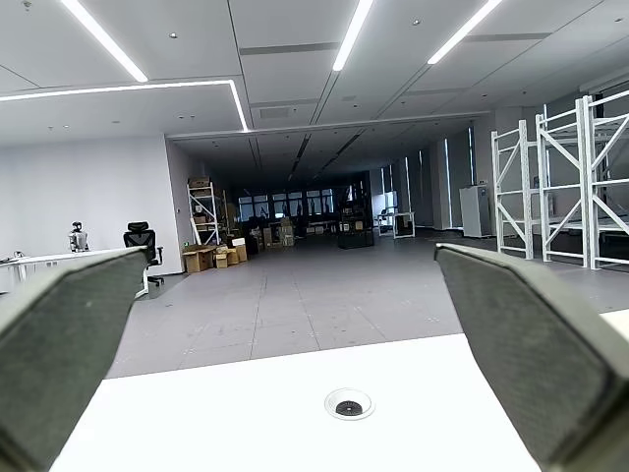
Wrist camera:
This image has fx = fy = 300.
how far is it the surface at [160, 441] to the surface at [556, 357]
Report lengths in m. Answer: 0.420m
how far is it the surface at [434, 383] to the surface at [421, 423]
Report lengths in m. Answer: 0.081m
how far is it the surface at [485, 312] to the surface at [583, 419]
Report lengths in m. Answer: 0.026m
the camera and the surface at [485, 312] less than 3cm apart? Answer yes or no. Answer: no
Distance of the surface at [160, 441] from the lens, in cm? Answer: That's 34.6cm.
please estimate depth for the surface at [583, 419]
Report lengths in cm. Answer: 4.7cm, roughly.
